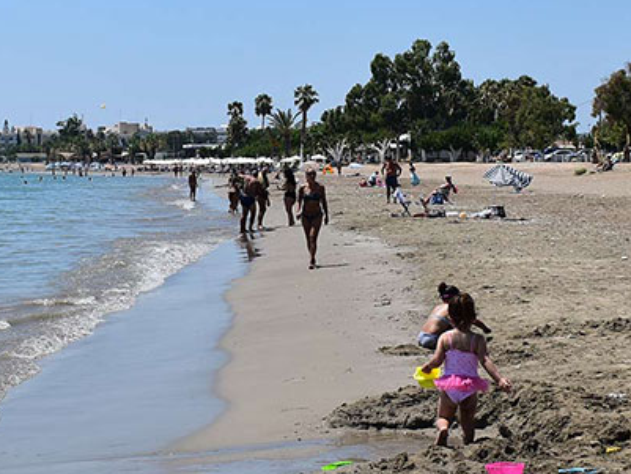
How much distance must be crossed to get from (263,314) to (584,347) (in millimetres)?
6727

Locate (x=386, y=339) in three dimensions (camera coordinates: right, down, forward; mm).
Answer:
(724, 1046, 12931)

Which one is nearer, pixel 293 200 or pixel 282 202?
pixel 293 200

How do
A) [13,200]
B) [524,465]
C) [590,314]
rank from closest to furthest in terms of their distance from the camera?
[524,465]
[590,314]
[13,200]

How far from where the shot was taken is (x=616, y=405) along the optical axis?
8.30m

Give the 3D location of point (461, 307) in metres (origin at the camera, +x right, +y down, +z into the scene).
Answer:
(0.93, 0.44, 7.98)

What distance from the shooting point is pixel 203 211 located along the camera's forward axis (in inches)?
2187

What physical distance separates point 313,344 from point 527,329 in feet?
8.50

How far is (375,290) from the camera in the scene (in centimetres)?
1748

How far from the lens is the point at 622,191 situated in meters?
51.1

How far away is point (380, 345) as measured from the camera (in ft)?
41.3

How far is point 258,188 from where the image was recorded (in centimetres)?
3299

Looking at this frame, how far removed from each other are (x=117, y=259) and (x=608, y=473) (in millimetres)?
22185

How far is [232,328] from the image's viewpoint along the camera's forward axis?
51.6 ft

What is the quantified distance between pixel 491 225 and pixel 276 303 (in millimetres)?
11295

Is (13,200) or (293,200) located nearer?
(293,200)

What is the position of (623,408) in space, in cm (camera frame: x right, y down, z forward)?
(198, 110, 820)

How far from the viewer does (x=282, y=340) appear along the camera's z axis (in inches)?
552

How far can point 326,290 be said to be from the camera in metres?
18.3

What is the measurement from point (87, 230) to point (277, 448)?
32.7m

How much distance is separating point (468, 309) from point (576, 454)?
1.13m

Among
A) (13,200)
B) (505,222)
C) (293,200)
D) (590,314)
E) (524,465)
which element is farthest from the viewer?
(13,200)

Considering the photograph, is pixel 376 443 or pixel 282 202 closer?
pixel 376 443
